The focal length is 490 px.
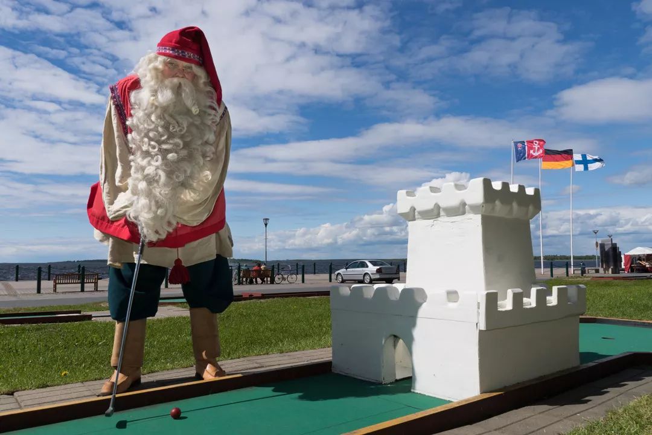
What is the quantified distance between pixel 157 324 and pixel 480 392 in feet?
22.2

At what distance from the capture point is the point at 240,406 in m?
3.68

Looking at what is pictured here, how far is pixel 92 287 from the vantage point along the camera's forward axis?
2273 centimetres

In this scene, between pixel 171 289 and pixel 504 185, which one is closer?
pixel 504 185

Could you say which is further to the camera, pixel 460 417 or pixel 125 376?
pixel 125 376

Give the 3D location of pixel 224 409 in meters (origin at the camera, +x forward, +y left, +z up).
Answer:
(3.59, 0.75, -1.41)

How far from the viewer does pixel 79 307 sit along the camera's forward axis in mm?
12945

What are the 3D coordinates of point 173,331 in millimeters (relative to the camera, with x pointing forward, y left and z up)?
(8086, 2523, -1893)

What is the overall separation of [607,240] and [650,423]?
38.5 m

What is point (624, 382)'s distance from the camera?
4527mm

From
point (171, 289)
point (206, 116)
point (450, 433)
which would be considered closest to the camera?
point (450, 433)

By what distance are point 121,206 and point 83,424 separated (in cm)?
162

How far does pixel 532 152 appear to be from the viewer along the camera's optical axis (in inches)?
1108

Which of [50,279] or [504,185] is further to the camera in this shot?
[50,279]

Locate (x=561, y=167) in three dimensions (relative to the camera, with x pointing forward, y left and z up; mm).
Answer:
(28906, -13948, 2983)

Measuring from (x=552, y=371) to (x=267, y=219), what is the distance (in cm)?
2733

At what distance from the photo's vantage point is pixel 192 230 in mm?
4094

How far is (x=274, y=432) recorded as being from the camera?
3.09 m

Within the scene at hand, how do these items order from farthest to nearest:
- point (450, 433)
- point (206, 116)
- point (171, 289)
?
point (171, 289), point (206, 116), point (450, 433)

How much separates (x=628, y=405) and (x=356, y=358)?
219cm

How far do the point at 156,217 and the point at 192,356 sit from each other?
317 centimetres

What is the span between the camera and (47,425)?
3.29 meters

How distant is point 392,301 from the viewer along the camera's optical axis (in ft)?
14.0
